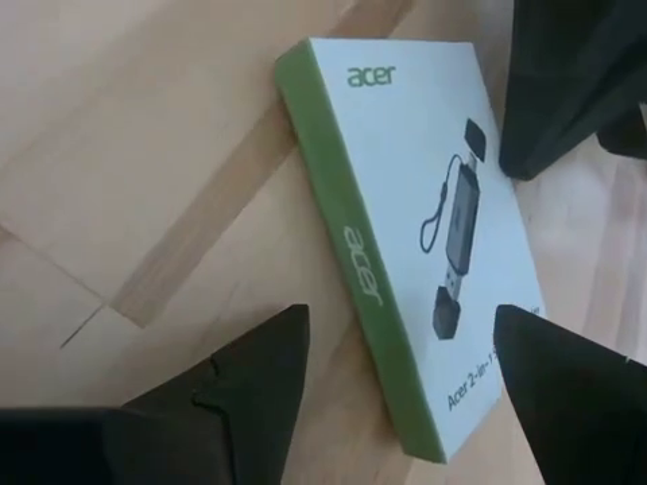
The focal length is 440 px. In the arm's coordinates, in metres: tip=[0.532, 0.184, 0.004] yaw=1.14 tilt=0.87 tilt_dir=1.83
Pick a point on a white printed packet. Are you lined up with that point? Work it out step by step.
White printed packet: at (422, 231)
Spot straight below the gripper: (405, 320)
Error right in the picture ≈ 0.006 m
Error up in the picture ≈ 0.024 m
Picture right, in the arm's axes = (cos(yaw), sin(yaw)) = (cos(1.14), sin(1.14)) = (0.418, 0.909)
Picture up, in the arm's axes = (-sin(yaw), cos(yaw)) = (-0.909, 0.418)
Move = error right × picture right + error up × picture up = 0.006 × (0.418, 0.909) + 0.024 × (-0.909, 0.418) = (-0.019, 0.015) m
New position = tip + move = (0.532, 0.184) + (-0.019, 0.015) = (0.513, 0.199) m
Distance to move = √((-0.019)² + 0.015²) = 0.024 m
Lined up (within 0.02 m)? 0.024 ≥ 0.02, so no
